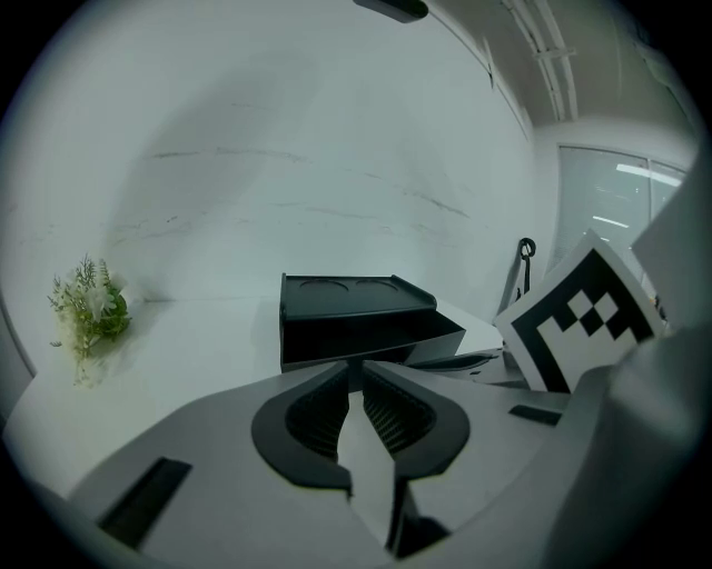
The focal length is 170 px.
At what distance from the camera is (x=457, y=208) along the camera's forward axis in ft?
1.846

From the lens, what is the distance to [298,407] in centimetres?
6.1

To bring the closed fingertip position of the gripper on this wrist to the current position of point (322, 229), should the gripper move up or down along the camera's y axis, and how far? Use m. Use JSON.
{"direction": "up", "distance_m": 0.174}

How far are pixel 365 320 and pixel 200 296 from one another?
0.347 meters

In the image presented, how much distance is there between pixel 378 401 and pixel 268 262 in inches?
13.26

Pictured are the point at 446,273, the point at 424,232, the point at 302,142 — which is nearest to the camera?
the point at 302,142

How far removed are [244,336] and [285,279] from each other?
0.118 m

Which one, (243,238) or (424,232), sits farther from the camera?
(424,232)

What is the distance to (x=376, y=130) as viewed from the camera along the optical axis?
333mm

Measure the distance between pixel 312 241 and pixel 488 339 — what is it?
1.481 ft

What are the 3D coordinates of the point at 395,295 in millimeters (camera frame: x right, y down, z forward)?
(69, 21, 287)

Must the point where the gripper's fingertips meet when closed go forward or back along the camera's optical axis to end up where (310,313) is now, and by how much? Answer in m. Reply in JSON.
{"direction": "forward", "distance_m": 0.083}

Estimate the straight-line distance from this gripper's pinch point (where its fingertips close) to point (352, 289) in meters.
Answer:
0.180

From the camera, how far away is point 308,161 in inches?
11.79

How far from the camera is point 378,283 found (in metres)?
0.332

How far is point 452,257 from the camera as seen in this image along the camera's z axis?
0.637 m

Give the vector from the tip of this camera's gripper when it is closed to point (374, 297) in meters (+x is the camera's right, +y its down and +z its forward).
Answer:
(0.021, -0.030, 0.156)

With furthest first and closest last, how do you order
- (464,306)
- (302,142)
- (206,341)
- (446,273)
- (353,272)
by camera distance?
(464,306)
(446,273)
(353,272)
(302,142)
(206,341)

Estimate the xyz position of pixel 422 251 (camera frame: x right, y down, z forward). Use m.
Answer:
(0.222, -0.105, 0.539)

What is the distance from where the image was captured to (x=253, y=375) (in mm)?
184

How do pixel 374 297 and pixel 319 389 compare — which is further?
pixel 374 297

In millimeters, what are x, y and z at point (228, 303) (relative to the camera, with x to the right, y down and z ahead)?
(-272, 45, 308)

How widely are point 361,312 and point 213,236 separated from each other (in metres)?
0.316

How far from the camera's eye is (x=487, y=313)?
1170 millimetres

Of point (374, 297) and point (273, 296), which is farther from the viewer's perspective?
point (273, 296)

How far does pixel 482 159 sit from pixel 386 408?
97.5 cm

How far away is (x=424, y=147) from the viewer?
409 millimetres
